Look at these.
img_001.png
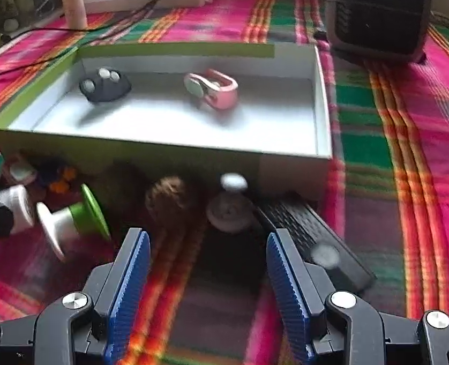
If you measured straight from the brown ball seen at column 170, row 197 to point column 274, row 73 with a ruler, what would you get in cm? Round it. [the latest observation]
18 cm
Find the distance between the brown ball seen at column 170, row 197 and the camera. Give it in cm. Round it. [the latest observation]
16 cm
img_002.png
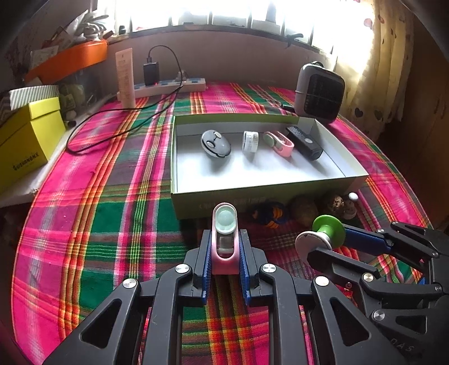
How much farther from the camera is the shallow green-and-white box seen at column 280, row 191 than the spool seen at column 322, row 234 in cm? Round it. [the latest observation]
4 cm
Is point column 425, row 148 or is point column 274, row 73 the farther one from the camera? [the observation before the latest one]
point column 274, row 73
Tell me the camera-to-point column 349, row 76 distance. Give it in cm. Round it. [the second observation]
49 cm
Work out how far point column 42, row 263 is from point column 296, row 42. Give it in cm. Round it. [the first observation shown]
34 cm
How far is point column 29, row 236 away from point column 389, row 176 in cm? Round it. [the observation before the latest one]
23 cm
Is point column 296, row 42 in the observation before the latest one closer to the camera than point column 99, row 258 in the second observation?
no
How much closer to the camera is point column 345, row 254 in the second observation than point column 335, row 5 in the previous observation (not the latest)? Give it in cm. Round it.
16 cm
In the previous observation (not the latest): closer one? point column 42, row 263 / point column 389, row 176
point column 42, row 263
